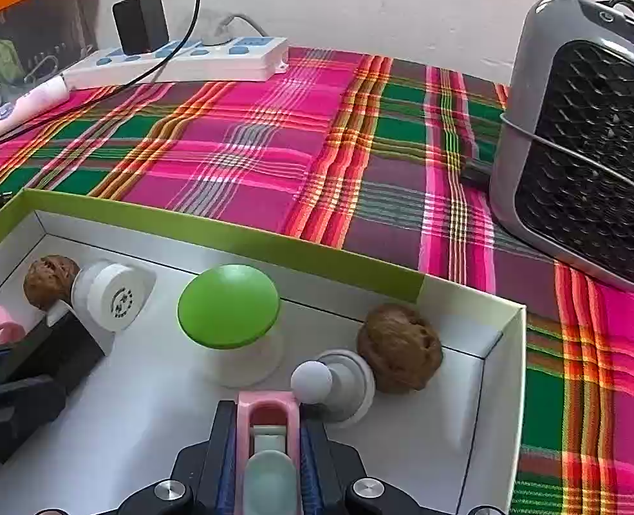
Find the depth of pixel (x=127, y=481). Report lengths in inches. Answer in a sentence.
The range from the camera to pixel (x=127, y=481) is 4.2in.
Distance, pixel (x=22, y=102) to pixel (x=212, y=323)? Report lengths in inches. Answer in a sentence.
The straight-line distance between pixel (x=22, y=102) and pixel (x=212, y=323) is 14.8in.
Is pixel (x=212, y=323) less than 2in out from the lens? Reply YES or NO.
NO
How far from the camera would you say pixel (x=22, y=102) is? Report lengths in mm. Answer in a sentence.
Looking through the camera, pixel (x=22, y=102) is about 306mm away.
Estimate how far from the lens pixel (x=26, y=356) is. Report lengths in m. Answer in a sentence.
Measured from the camera, pixel (x=26, y=356) is 0.107m away.
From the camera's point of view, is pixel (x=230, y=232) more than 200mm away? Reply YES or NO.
NO
